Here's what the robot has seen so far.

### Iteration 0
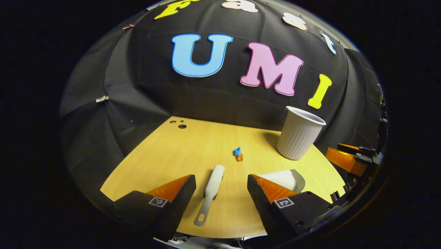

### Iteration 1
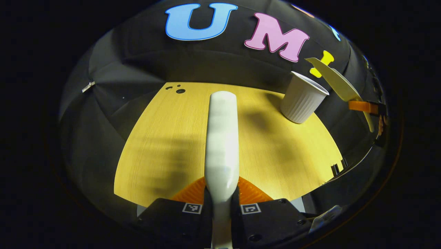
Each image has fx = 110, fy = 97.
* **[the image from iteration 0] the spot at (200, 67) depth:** 471 mm
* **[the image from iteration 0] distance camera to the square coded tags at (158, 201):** 59 mm
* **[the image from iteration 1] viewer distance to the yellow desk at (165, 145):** 313 mm
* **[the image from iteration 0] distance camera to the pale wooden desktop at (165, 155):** 397 mm
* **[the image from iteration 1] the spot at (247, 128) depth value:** 405 mm
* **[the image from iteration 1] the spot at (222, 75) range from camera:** 568 mm
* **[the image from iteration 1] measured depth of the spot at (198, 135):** 357 mm
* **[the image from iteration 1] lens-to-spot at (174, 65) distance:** 473 mm
